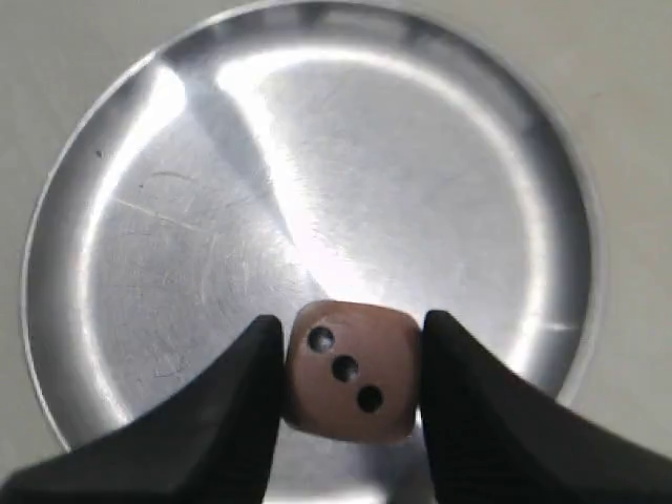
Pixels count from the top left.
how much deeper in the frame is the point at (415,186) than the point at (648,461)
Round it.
0.18 metres
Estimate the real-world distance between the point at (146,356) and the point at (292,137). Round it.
0.12 metres
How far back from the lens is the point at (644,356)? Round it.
0.22 metres
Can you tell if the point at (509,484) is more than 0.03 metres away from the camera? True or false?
True
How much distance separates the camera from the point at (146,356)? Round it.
0.24 metres
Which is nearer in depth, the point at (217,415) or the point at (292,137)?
The point at (217,415)
